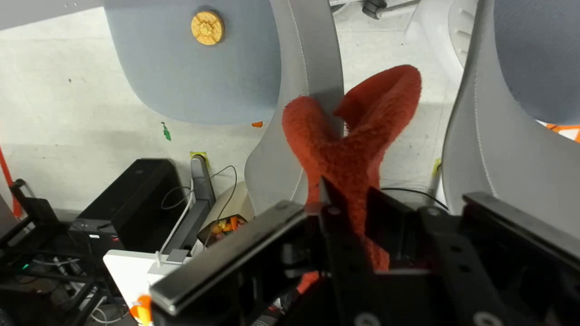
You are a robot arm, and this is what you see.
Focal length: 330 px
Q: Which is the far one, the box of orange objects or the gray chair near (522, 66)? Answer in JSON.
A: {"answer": "box of orange objects"}
